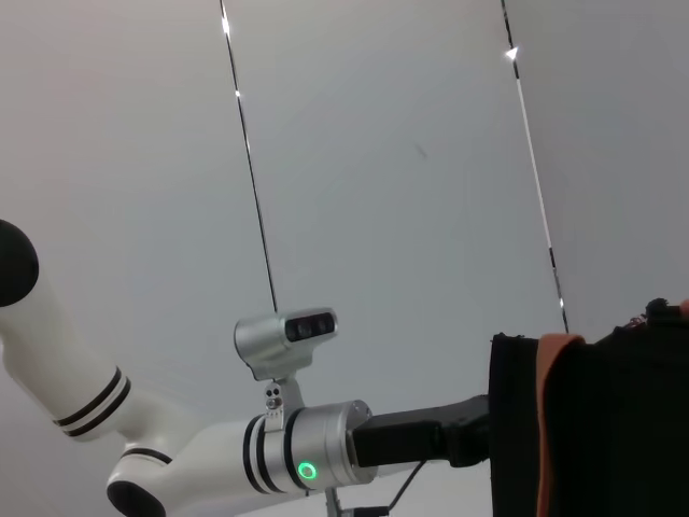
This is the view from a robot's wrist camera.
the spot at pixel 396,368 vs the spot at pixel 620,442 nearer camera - the spot at pixel 620,442
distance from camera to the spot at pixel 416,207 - 890 millimeters
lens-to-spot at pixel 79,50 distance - 821 millimeters
